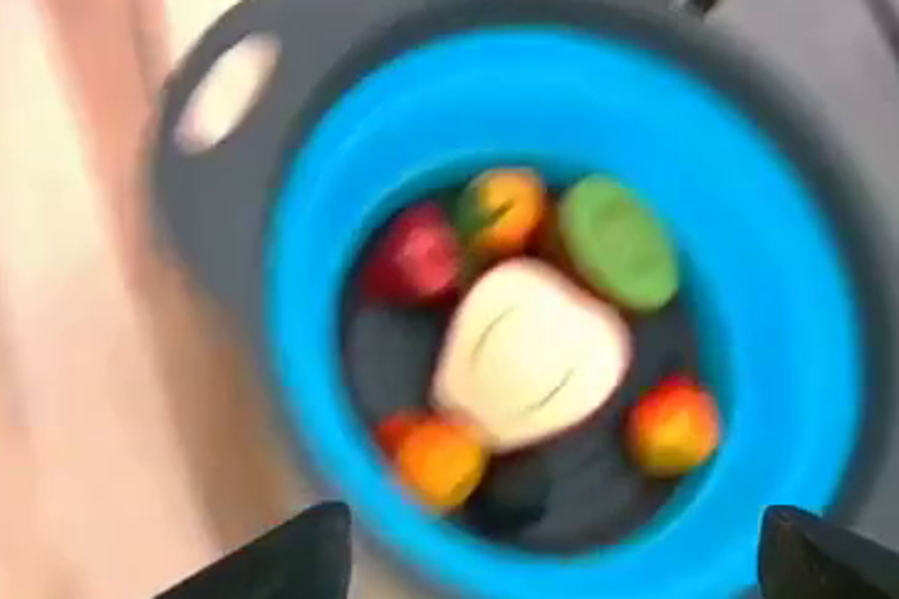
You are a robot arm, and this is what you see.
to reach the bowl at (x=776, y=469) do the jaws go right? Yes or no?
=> yes
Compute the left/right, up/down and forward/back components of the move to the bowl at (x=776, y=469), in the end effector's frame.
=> right: 0.082 m, down: 0.055 m, forward: 0.137 m
